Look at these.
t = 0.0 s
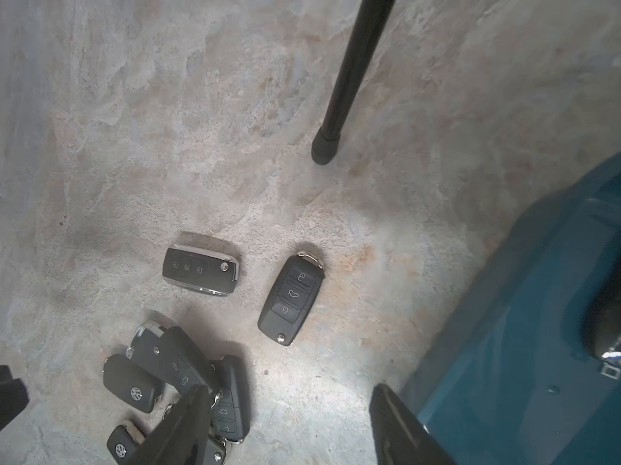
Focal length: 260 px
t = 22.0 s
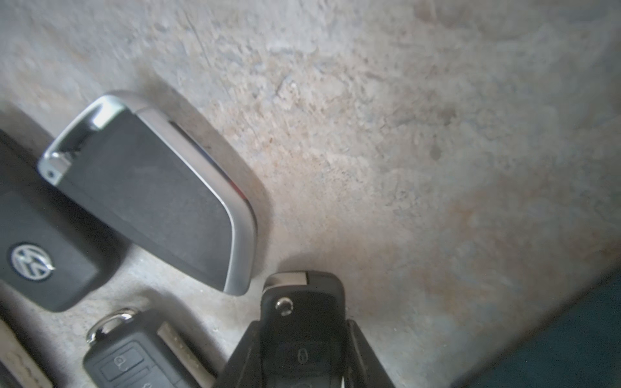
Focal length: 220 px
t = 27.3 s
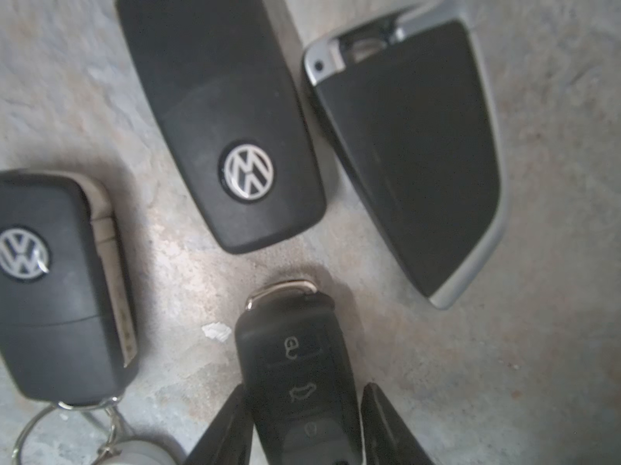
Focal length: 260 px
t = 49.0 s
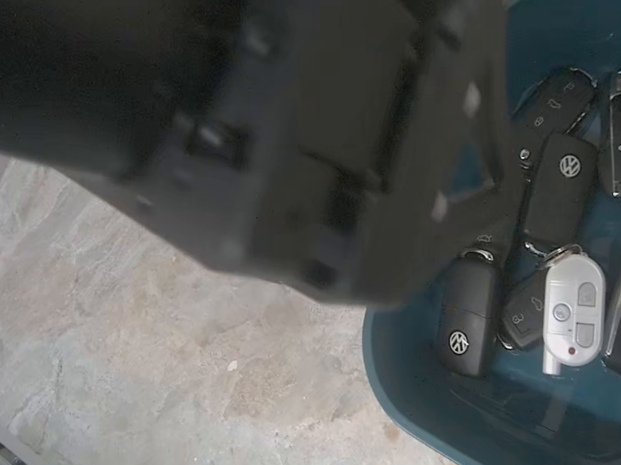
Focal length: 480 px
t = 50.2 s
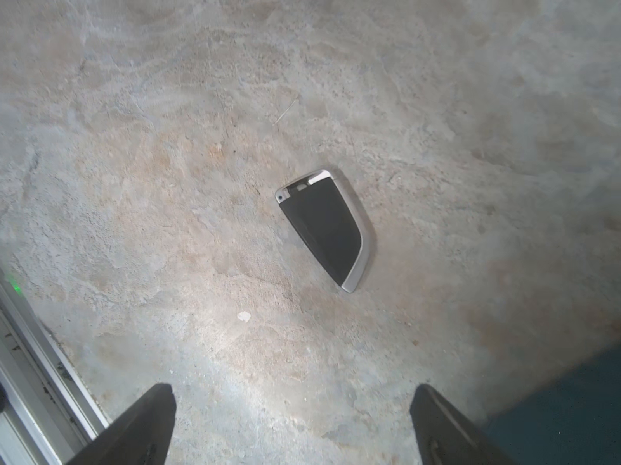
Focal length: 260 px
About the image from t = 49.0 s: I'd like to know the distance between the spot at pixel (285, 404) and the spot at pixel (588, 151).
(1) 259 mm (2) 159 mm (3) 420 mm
1
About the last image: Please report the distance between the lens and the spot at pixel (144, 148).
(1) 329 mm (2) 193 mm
2
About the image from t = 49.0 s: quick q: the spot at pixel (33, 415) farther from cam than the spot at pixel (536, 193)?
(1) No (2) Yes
2
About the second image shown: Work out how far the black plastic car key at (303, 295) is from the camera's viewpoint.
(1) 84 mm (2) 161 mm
1
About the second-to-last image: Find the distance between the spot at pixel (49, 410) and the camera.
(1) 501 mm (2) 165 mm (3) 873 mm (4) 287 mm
1
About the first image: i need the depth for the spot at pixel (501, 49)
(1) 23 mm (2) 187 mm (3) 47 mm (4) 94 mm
2
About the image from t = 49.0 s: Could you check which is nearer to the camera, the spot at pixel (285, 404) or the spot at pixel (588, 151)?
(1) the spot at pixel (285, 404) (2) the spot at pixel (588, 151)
2
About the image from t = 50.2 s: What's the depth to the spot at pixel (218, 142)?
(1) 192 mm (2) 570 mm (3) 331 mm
1
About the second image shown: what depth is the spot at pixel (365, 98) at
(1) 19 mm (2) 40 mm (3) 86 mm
3
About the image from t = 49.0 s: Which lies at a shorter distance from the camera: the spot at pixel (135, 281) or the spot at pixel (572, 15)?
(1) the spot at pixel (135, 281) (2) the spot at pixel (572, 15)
2
